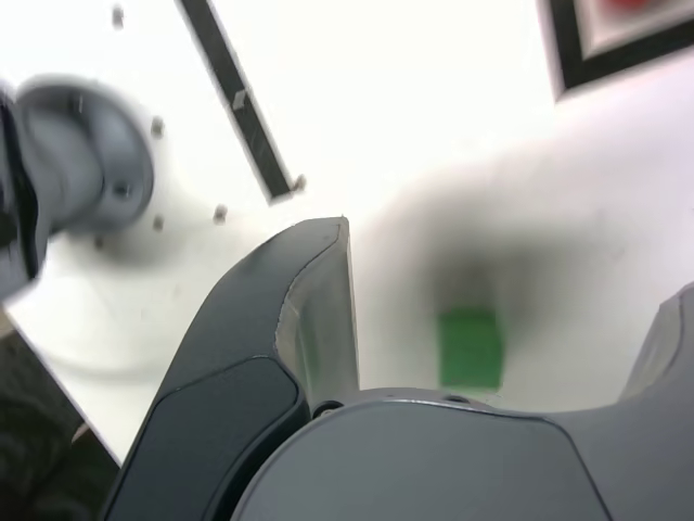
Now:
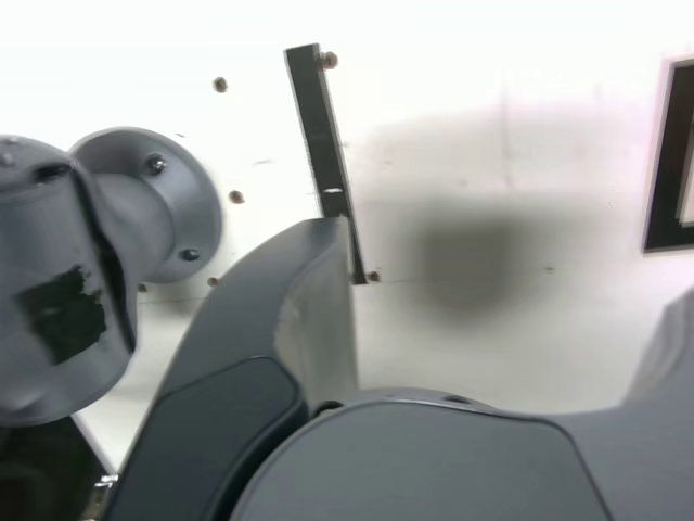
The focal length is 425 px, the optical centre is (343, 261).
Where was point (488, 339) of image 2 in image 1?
[432, 231]
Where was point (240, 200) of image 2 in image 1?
[161, 132]
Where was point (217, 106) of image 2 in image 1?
[120, 42]
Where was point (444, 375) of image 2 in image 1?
[399, 284]
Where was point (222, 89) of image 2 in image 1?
[120, 22]
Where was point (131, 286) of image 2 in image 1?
[43, 195]
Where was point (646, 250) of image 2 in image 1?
[565, 89]
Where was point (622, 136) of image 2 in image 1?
out of view
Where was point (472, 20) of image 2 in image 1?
out of view
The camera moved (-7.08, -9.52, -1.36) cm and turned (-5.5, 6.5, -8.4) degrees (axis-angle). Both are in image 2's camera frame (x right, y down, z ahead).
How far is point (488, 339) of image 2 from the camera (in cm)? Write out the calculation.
Same point in image 1: (432, 231)
Lens distortion: small
Without the rotation = (432, 231) rotated by (5.5, -6.5, 8.4) degrees = (390, 200)
Shift in y = 200 - 339 = -139 px
Pixels from centre = 200 - 261 = -61 px
Depth = (focal length × move down - pixels from centre × move ahead) / shift = (425 × (-9.52) - (-61) × (-1.36)) / (-139) = (-4046 - 82.96) / (-139) = -4128.96 / (-139) = 29.7 cm
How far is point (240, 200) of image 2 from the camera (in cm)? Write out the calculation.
Same point in image 1: (161, 132)
Lens distortion: small
Without the rotation = (161, 132) rotated by (5.5, -6.5, 8.4) degrees = (119, 45)
Shift in y = 45 - 200 = -155 px
Pixels from centre = 45 - 261 = -216 px
Depth = (focal length × move down - pixels from centre × move ahead) / shift = (425 × (-9.52) - (-216) × (-1.36)) / (-155) = (-4046 - 293.76) / (-155) = -4339.76 / (-155) = 28.0 cm
